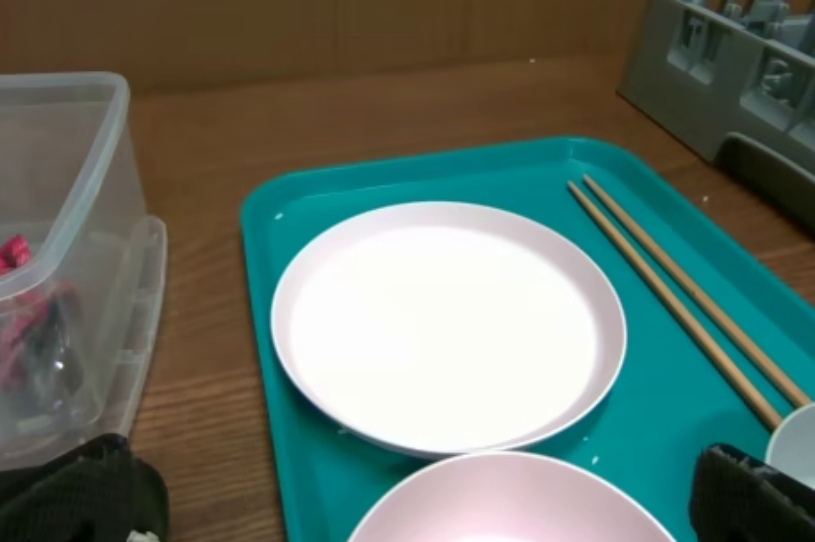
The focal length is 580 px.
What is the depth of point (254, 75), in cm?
57.8
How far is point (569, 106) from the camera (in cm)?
56.6
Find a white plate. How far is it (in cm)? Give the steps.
Position in the image: (448, 321)
Edge pixels: (275, 345), (621, 308)
Apparent size = sqrt((621 - 275)^2 + (345 - 308)^2) = 348 px
Actual size: about 18.1 cm
Depth = focal length * actual size / apparent size = 580 * 18.1 / 348 = 30.2 cm
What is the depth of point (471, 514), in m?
0.212
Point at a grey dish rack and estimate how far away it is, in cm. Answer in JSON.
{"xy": [810, 75], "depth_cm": 39.8}
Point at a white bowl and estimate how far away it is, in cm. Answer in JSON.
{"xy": [500, 516], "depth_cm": 21.4}
